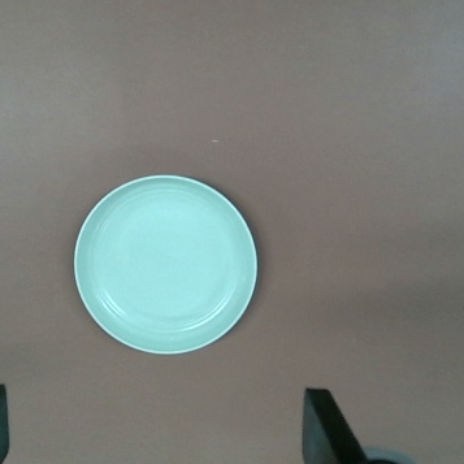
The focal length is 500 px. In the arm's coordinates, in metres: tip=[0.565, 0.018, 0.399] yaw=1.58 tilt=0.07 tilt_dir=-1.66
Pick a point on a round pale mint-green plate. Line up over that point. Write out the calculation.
Round pale mint-green plate: at (165, 254)
Going straight down, the gripper lands at: (204, 230)
Offset right in the picture: about -0.044 m
Offset up in the picture: about -0.027 m
Picture right, in the arm's axes = (cos(yaw), sin(yaw)) = (cos(1.58), sin(1.58)) = (-0.009, 1.000)
Picture up, in the arm's axes = (-sin(yaw), cos(yaw)) = (-1.000, -0.009)
Move = offset right * picture right + offset up * picture up = -0.044 * (-0.009, 1.000) + (-0.027) * (-1.000, -0.009) = (0.027, -0.044) m
Target = tip + move = (0.565, 0.018) + (0.027, -0.044) = (0.592, -0.026) m
Length of the move = sqrt(0.027^2 + (-0.044)^2) = 0.052 m
Lined up already (within 0.02 m)? 0.052 >= 0.02, so no
